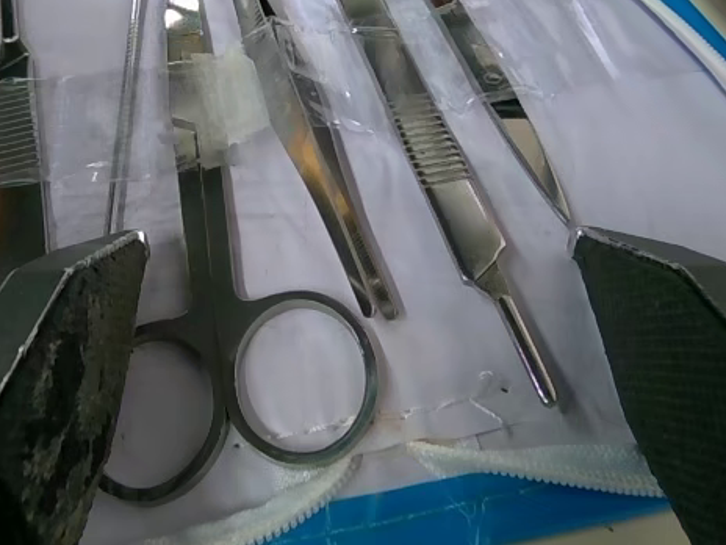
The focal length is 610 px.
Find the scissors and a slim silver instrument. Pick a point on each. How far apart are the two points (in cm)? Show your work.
Scissors: pixel (218, 324), depth ≈ 10.0 cm
Slim silver instrument: pixel (451, 188), depth ≈ 11.3 cm
Offset across the image ≈ 4.7 cm
Depth offset = 11.3 − 10.0 = 1.3 cm
Distance = √(offset across the image² + depth offset²) = √(4.7² + 1.3²) = 4.9 cm
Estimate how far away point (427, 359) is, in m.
0.097
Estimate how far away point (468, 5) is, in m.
0.146
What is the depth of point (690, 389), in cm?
7.1
